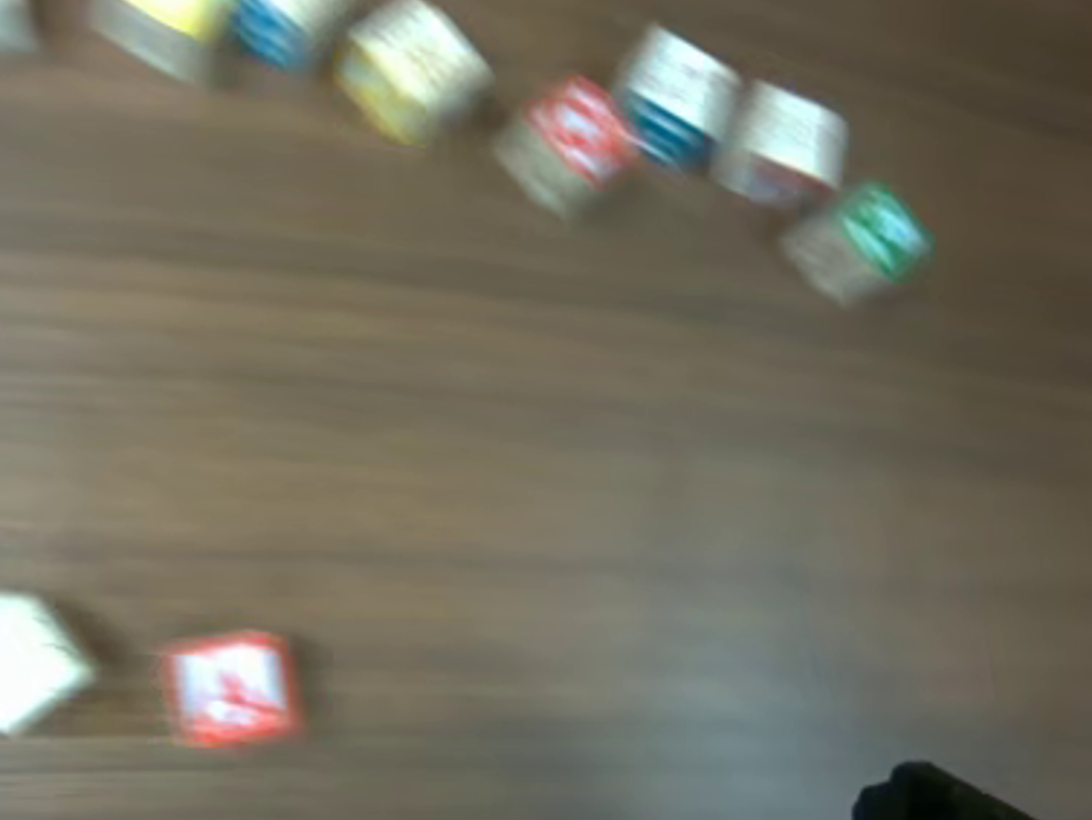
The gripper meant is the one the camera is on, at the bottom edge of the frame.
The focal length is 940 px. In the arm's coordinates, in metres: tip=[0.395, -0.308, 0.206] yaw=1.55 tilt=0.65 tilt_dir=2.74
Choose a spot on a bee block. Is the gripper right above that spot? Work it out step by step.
Bee block: at (415, 73)
Spot straight below the gripper: (249, 685)
Offset right in the picture ≈ 0.047 m
Offset up in the picture ≈ 0.199 m
Picture right, in the arm's axes = (cos(yaw), sin(yaw)) = (cos(1.55), sin(1.55)) = (0.021, 1.000)
Picture up, in the arm's axes = (-sin(yaw), cos(yaw)) = (-1.000, 0.021)
Move = offset right × picture right + offset up × picture up = 0.047 × (0.021, 1.000) + 0.199 × (-1.000, 0.021) = (-0.198, 0.051) m
Target = tip + move = (0.395, -0.308) + (-0.198, 0.051) = (0.197, -0.257) m
Distance to move = √((-0.198)² + 0.051²) = 0.204 m
Lined up (within 0.02 m)? 0.204 ≥ 0.02, so no
